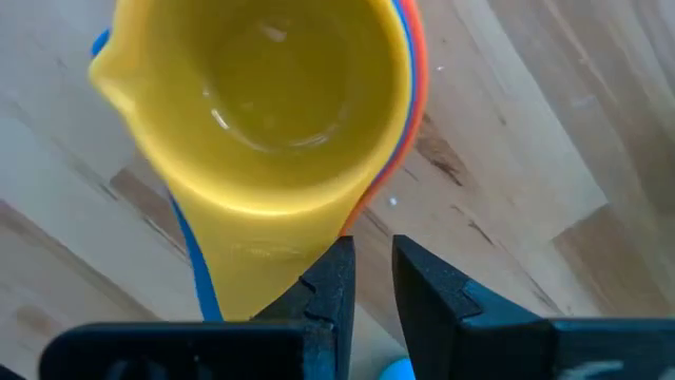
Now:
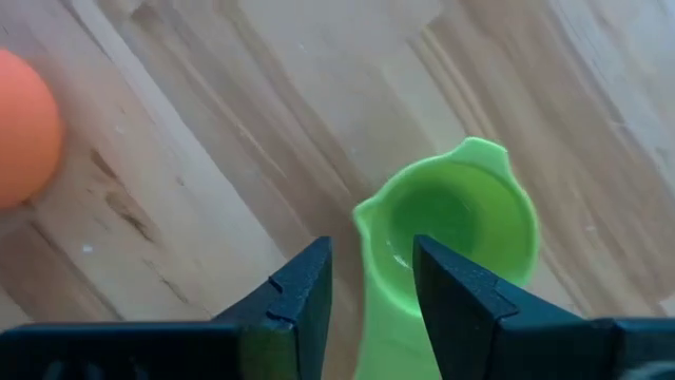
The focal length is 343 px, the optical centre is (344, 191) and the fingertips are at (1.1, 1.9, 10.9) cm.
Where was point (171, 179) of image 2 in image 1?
[492, 118]
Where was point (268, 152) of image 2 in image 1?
[607, 79]
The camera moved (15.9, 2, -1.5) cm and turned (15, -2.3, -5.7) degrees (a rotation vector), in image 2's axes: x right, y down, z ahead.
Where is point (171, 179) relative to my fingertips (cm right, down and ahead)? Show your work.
Same point in image 1: (492, 118)
Lens distortion: small
With the camera's turn undone = (492, 118) rotated by (-15, 2.3, 5.7) degrees = (508, 224)
Parallax in x = 508 - 171 = 337 px
Pixels from centre = 508 - 344 = 164 px
Depth = (focal length * move right - pixels from centre * move ahead) / parallax = (343 * 15.9 - 164 * (-1.5)) / 337 = (5453.7 - (-246)) / 337 = 5699.7 / 337 = 16.9 cm
Right of the camera = (x - centre x) * depth / focal length = (171 - 344) * 16.9 / 343 = -8.5 cm
Down from the camera = (y - centre y) * depth / focal length = (179 - 191) * 16.9 / 343 = -0.6 cm
From the fingertips = (right, down, depth) - fingertips = (-8.5, -0.6, 16.9) - (1.1, 1.9, 10.9) = (-9.6, -2.5, 6.0) cm
Between the fingers? no
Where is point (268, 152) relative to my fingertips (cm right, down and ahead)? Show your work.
Same point in image 1: (607, 79)
Lens distortion: small
With the camera's turn undone = (607, 79) rotated by (-15, 2.3, 5.7) degrees = (624, 197)
Parallax in x = 624 - 268 = 356 px
Pixels from centre = 624 - 344 = 280 px
Depth = (focal length * move right - pixels from centre * move ahead) / parallax = (343 * 15.9 - 280 * (-1.5)) / 356 = (5453.7 - (-420)) / 356 = 5873.7 / 356 = 16.5 cm
Right of the camera = (x - centre x) * depth / focal length = (268 - 344) * 16.5 / 343 = -3.7 cm
Down from the camera = (y - centre y) * depth / focal length = (152 - 191) * 16.5 / 343 = -1.9 cm
From the fingertips = (right, down, depth) - fingertips = (-3.7, -1.9, 16.5) - (1.1, 1.9, 10.9) = (-4.8, -3.8, 5.6) cm
Between the fingers? no
